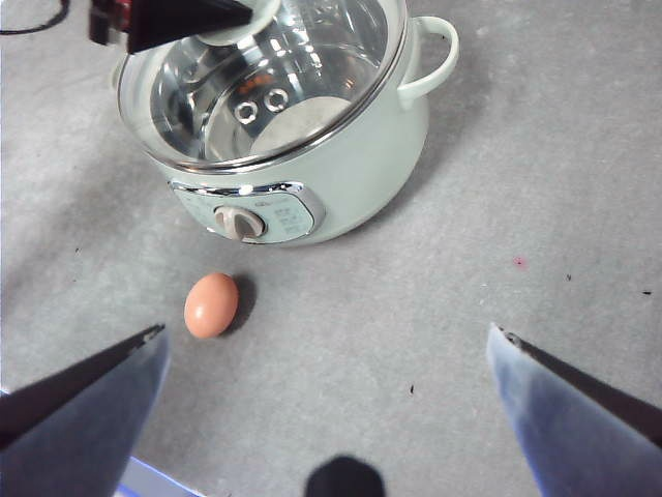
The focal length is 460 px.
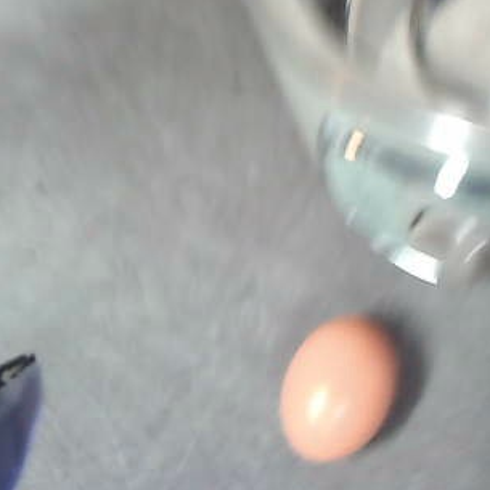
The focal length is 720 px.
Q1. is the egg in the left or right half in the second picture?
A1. Right

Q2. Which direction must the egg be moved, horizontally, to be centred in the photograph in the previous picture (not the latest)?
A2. Right

